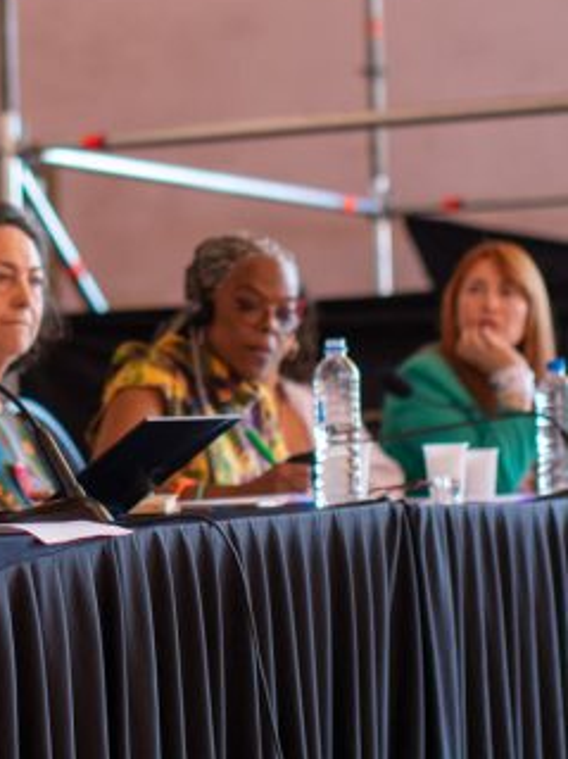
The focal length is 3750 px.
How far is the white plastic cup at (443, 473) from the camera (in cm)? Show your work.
Edges: (445, 443), (445, 504)
Real size ≈ 9.7 cm
Size in pixels = 504 − 443 = 61 px
Distance from the camera = focal length × real size / size in pixels = 3750 × 9.7 / 61 = 596.3 cm
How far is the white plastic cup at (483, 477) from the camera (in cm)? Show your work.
Edges: (482, 447), (480, 501)
Real size ≈ 8.9 cm
Size in pixels = √((482 − 480)² + (501 − 447)²) = 54 px
Distance from the camera = focal length × real size / size in pixels = 3750 × 8.9 / 54 = 618.1 cm
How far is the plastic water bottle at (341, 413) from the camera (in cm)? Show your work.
Edges: (340, 338), (342, 504)
Real size ≈ 26.6 cm
Size in pixels = √((342 − 340)² + (504 − 338)²) = 166 px
Distance from the camera = focal length × real size / size in pixels = 3750 × 26.6 / 166 = 600.9 cm
